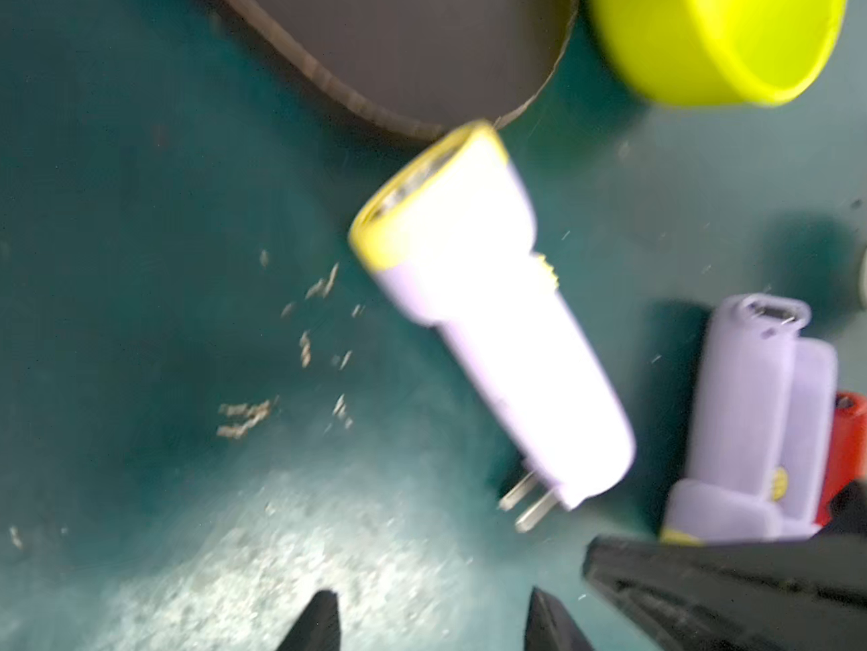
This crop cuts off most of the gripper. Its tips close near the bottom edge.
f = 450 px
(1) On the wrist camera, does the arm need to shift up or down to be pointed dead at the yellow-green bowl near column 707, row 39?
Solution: up
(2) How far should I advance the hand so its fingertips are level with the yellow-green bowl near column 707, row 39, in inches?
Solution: 4.2
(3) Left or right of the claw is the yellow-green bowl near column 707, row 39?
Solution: right
